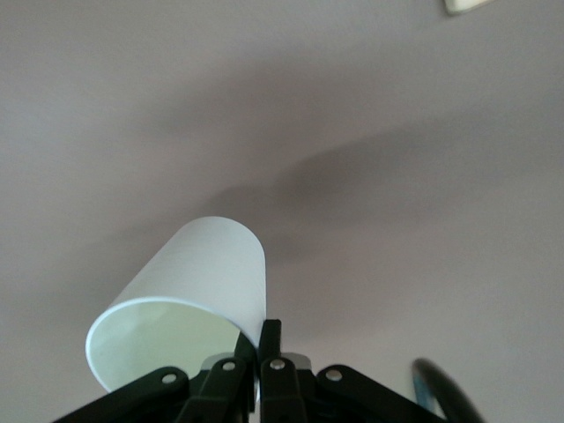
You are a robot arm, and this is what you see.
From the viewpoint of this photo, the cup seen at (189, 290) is 0.127 meters away.
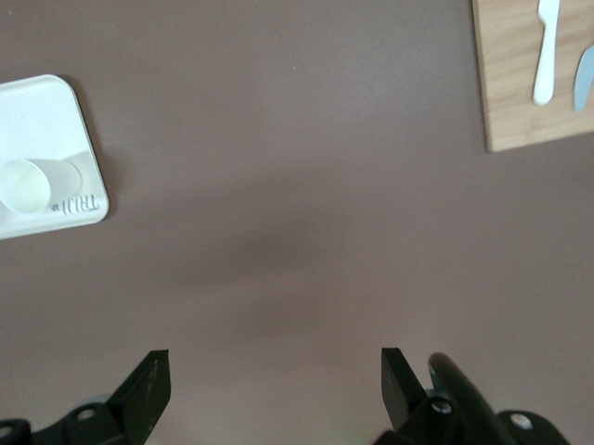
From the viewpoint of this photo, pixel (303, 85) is 0.499 meters away.
